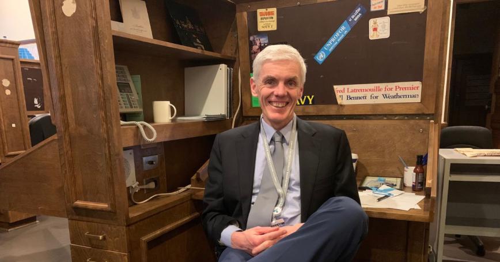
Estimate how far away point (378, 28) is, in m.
1.682
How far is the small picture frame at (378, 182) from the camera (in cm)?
169.0
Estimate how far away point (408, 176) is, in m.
1.654
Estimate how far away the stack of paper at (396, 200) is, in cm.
142.1
